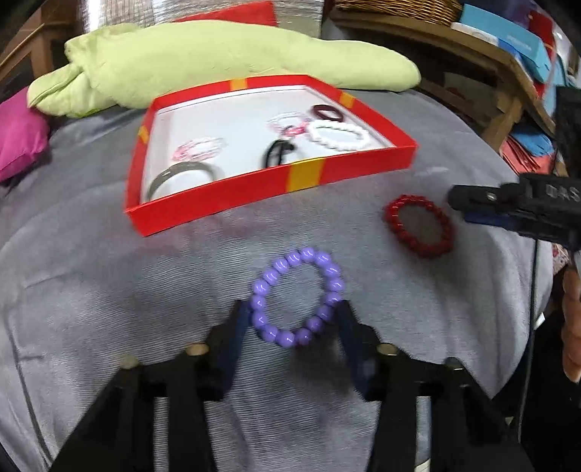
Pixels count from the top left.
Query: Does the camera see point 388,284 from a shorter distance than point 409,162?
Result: yes
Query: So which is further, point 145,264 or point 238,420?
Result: point 145,264
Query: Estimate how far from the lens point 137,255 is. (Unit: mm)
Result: 141
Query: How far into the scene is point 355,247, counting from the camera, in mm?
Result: 154
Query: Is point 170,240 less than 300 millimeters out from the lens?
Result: yes
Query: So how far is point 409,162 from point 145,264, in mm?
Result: 258
